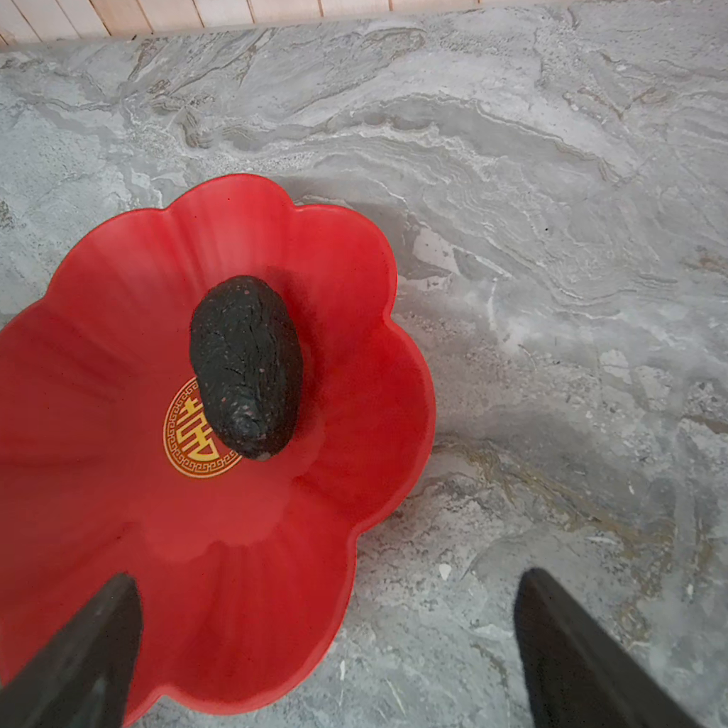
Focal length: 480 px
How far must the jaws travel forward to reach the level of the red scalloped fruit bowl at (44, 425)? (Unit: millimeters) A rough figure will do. 161 mm
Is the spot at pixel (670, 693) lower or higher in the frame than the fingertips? lower
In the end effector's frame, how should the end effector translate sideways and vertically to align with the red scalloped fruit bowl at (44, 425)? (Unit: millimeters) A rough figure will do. left by 157 mm, down by 84 mm
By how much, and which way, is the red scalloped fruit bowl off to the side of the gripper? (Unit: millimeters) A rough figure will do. left by 157 mm
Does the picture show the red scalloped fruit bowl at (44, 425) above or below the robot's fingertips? above
